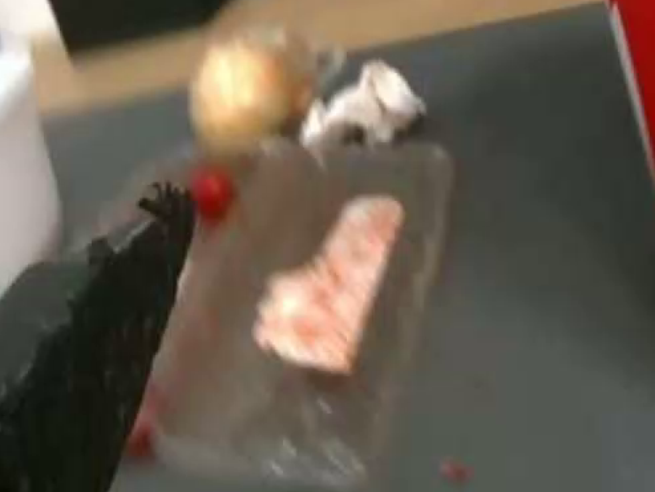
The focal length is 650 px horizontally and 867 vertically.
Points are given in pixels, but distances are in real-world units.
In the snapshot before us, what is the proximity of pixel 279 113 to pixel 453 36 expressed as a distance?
0.556ft

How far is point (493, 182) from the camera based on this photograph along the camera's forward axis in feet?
1.26

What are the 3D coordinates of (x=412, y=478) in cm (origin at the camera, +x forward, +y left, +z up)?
(26.7, -3.6, -7.1)

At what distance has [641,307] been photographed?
28.0 centimetres

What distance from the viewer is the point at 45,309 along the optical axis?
93mm

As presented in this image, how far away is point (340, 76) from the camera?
0.57m

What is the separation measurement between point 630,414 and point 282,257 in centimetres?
21.7

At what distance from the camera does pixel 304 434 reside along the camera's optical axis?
302 millimetres

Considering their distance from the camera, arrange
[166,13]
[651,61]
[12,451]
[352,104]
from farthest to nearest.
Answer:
[166,13] > [352,104] > [651,61] > [12,451]

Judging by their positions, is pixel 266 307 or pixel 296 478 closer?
pixel 296 478

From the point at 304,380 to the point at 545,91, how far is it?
9.58 inches

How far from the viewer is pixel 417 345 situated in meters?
0.32

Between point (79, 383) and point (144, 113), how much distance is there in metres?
0.60

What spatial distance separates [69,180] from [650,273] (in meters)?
0.49

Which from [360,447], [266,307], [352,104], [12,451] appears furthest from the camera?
[352,104]

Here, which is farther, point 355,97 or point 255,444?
point 355,97

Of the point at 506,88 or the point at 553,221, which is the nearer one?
the point at 553,221

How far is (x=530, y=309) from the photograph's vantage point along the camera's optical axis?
30.5cm

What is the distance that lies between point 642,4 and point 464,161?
8.41 inches

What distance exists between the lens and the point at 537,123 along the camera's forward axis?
41.5 centimetres

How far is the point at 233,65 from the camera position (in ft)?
1.62

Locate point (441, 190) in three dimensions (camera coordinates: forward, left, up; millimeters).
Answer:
(392, -71, 26)

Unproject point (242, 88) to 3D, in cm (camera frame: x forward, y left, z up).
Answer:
(48.9, 6.2, 8.9)
